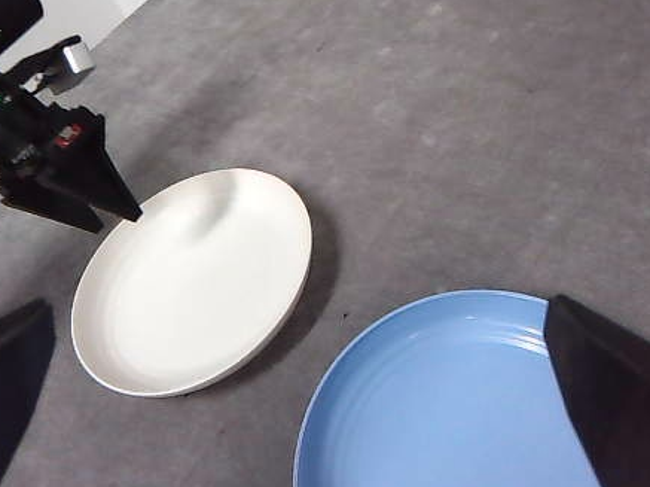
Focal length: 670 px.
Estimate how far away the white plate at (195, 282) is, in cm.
48.3
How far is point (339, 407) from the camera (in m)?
0.400
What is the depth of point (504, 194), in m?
0.482
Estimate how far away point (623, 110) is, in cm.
49.7
